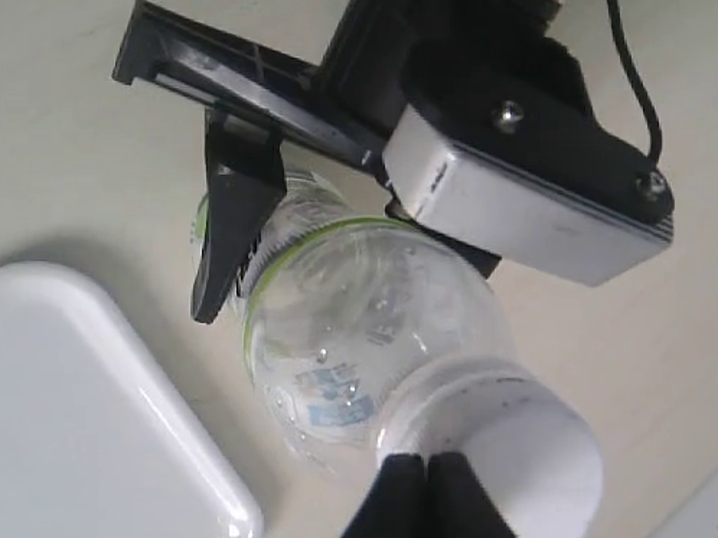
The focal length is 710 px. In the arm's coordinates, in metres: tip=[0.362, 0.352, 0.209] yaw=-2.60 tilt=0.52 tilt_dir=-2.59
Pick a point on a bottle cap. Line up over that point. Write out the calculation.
Bottle cap: at (515, 453)
Going straight down, the gripper lands at: (344, 419)
Offset right in the image ≈ 0.012 m
Offset up in the image ≈ 0.012 m (measured in the arm's xy plane; from this camera angle, the point appears below the landing spot)
Image right, in the arm's axes = (cos(yaw), sin(yaw)) = (cos(-2.60), sin(-2.60)) = (-0.857, -0.516)
Image up, in the arm's axes = (-sin(yaw), cos(yaw)) = (0.516, -0.857)
Move = offset right × image right + offset up × image up = 0.012 × (-0.857, -0.516) + 0.012 × (0.516, -0.857) = (-0.004, -0.016) m
Goal = tip + move = (0.362, 0.352) + (-0.004, -0.016) = (0.358, 0.336) m
Distance to move = √((-0.004)² + (-0.016)²) = 0.016 m
Lined up before moving (within 0.02 m)? 0.016 < 0.02, so yes
